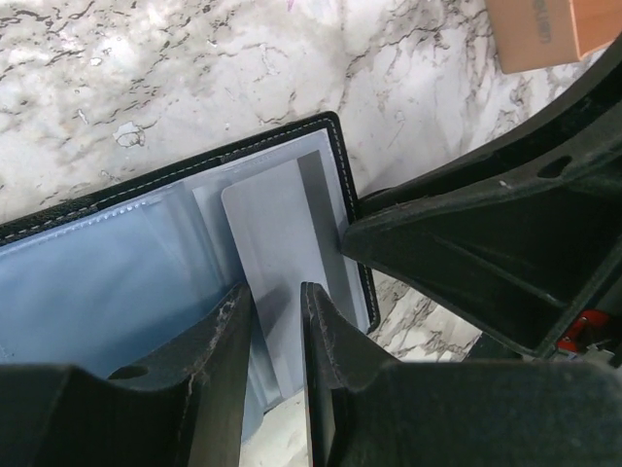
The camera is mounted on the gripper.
[INFO] nearer the camera, the surface at [279, 187] or the surface at [337, 320]: the surface at [337, 320]
[INFO] nearer the camera, the surface at [57, 249] or the surface at [416, 122]: the surface at [57, 249]
[INFO] nearer the camera, the surface at [557, 131] or the surface at [558, 63]: the surface at [557, 131]
